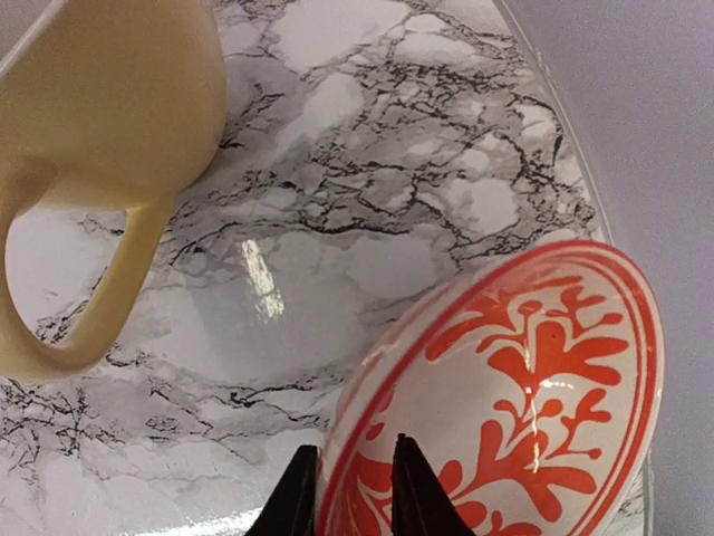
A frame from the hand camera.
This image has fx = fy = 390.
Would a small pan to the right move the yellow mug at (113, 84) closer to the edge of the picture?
yes
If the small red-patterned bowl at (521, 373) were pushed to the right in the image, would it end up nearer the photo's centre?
no
